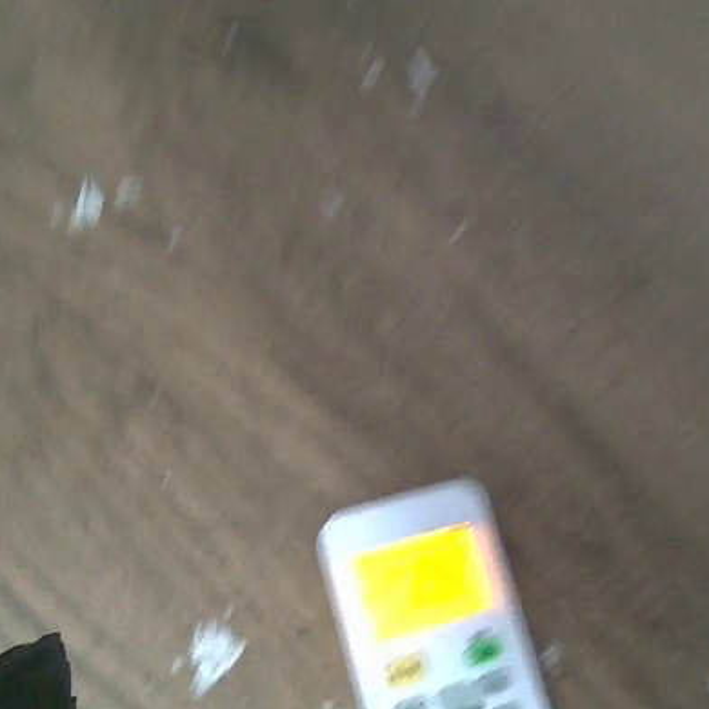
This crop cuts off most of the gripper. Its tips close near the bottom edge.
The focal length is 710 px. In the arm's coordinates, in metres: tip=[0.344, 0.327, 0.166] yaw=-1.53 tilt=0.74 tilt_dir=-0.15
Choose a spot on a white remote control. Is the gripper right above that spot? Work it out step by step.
White remote control: at (440, 653)
Going straight down, the gripper lands at: (368, 664)
Offset right in the image ≈ 0.022 m
Offset up in the image ≈ 0.004 m
Image right, in the arm's axes = (cos(yaw), sin(yaw)) = (cos(-1.53), sin(-1.53)) = (0.041, -0.999)
Image up, in the arm's axes = (-sin(yaw), cos(yaw)) = (0.999, 0.041)
Move = offset right × image right + offset up × image up = 0.022 × (0.041, -0.999) + 0.004 × (0.999, 0.041) = (0.005, -0.022) m
New position = tip + move = (0.344, 0.327) + (0.005, -0.022) = (0.349, 0.305) m
Length of the move = √(0.005² + (-0.022)²) = 0.023 m
Lined up (within 0.02 m)? 0.023 ≥ 0.02, so no
